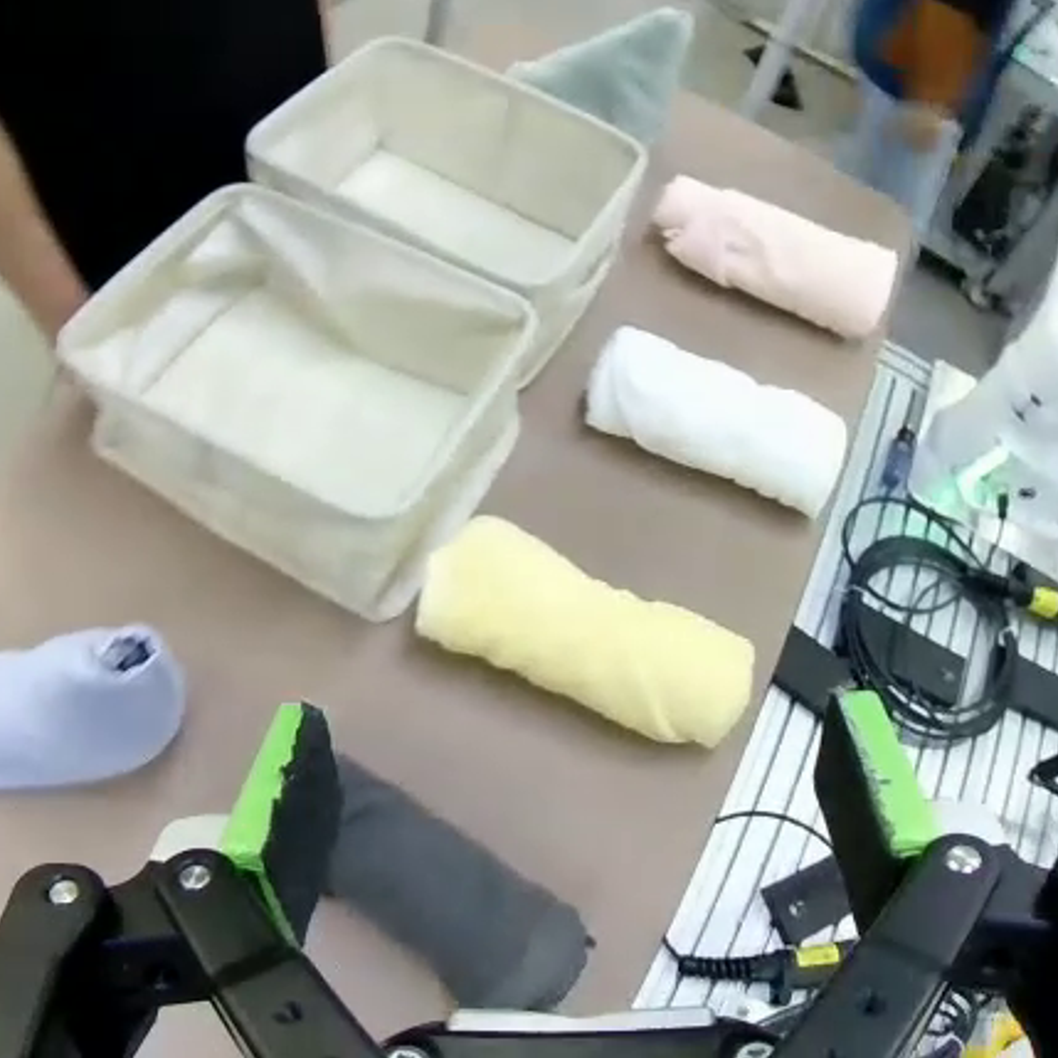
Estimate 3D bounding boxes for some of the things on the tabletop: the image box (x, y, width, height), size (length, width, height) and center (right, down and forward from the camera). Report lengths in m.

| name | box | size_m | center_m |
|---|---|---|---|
| yellow rolled towel | [417, 515, 338, 232] | [0.223, 0.086, 0.074] | [0.035, 0.081, 0.601] |
| white rolled towel | [587, 328, 261, 190] | [0.210, 0.075, 0.079] | [0.146, -0.075, 0.708] |

